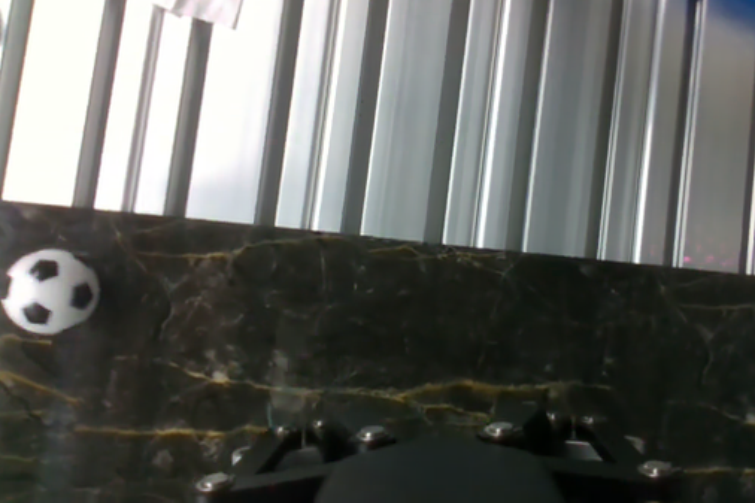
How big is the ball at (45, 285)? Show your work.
Actual size ≈ 3.3 cm
Edge pixels: (30, 254), (67, 327)
Size in pixels = sqrt((67 - 30)^2 + (327 - 254)^2) = 82 px
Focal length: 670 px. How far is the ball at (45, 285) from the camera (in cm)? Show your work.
Distance from the camera = focal length * actual size / size in pixels = 670 * 3.3 / 82 = 27.0 cm
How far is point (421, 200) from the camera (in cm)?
32.5
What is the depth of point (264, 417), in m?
0.308
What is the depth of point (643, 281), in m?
0.334
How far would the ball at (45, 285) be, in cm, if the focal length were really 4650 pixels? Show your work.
Distance from the camera = focal length * actual size / size in pixels = 4650 * 3.3 / 82 = 187.1 cm
